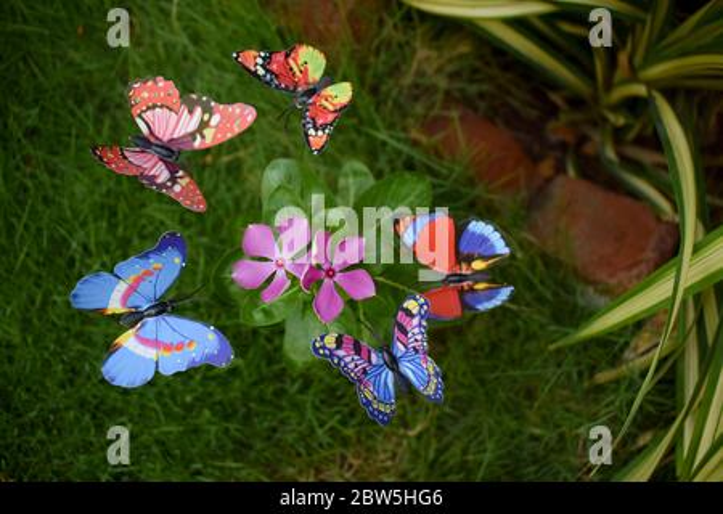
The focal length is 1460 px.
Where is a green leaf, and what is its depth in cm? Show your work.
Position in the image: (539, 55)
Edges: (474, 20), (593, 92)
Span in the image = √((593 - 474)² + (92 - 20)²) = 139 px
Actual span ≈ 10.8 cm
Depth = focal length · actual span / span in the image = 1460 · 10.8 / 139 = 113.4 cm
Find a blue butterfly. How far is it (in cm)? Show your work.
Position in the image: (150, 317)
Edges: (119, 264), (180, 370)
Span in the image = √((180 - 119)² + (370 - 264)²) = 122 px
Actual span ≈ 7.9 cm
Depth = focal length · actual span / span in the image = 1460 · 7.9 / 122 = 94.5 cm
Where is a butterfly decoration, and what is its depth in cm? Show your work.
Position in the image: (172, 137)
Edges: (113, 171), (241, 103)
Span in the image = √((241 - 113)² + (171 - 103)²) = 145 px
Actual span ≈ 9.8 cm
Depth = focal length · actual span / span in the image = 1460 · 9.8 / 145 = 98.7 cm
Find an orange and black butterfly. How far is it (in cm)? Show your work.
Position in the image: (302, 87)
Edges: (243, 50), (336, 121)
Span in the image = √((336 - 243)² + (121 - 50)²) = 117 px
Actual span ≈ 7.9 cm
Depth = focal length · actual span / span in the image = 1460 · 7.9 / 117 = 98.6 cm
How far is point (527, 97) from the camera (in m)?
1.21
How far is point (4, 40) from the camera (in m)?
1.19
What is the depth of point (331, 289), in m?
0.94
